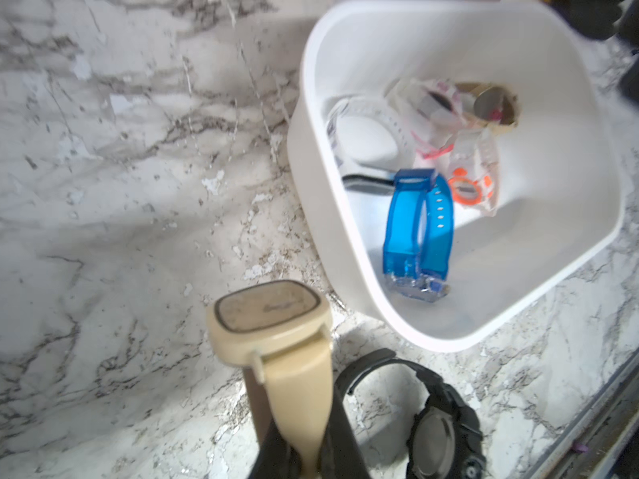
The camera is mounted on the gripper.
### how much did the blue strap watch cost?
can't tell the price from a photo.

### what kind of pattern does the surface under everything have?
grey marble-like veins

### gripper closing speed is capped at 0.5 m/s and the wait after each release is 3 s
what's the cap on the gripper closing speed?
0.5 m/s

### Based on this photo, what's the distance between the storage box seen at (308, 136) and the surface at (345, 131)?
approx 7.4 centimeters

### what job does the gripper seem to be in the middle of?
sorting watches with a bin

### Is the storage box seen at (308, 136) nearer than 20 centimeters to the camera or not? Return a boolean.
True

